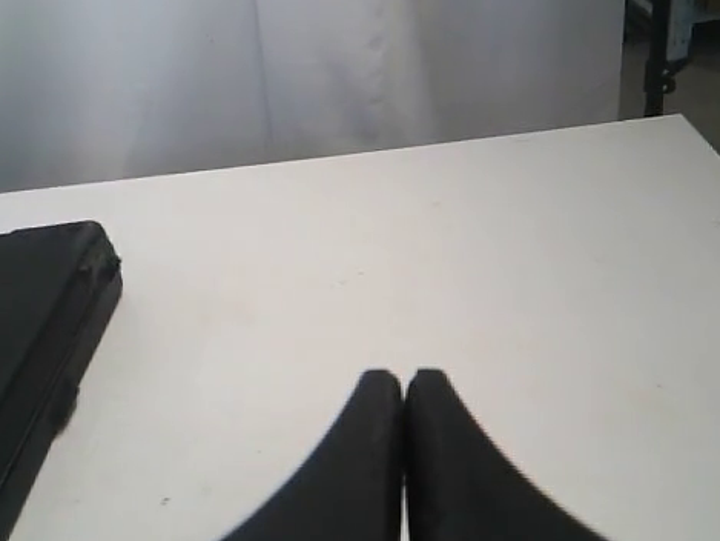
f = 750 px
Straight-line distance, the spot at (402, 297) to the spot at (432, 132)? Measure in centimetres. Just the number.
=> 39.5
How far away does the spot at (215, 77) sit from the point where this was shot? Measure in centimetres. Just the number.
=> 80.7
The stand leg located at (657, 13): more than 60 centimetres from the lens or not? (yes/no)
=> yes
What is the depth value of the spot at (579, 219)? Measure in centimetres. Just the number.
=> 54.6
The spot at (432, 132) nearer to the lens than the spot at (360, 255)? (yes/no)
=> no
Estimate depth: the spot at (25, 2). Measure in centimetres. Just the number.
=> 77.1
